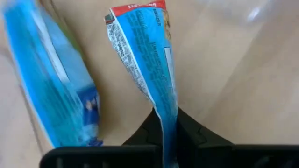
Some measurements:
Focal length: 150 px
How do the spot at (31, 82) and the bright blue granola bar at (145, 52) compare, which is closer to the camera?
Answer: bright blue granola bar at (145, 52)
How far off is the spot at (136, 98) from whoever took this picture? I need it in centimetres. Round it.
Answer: 13
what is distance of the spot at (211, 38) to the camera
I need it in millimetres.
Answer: 128
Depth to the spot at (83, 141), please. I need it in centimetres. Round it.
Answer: 11
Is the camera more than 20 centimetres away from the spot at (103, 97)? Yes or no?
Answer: No.
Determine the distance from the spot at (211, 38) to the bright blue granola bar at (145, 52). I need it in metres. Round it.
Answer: 0.08
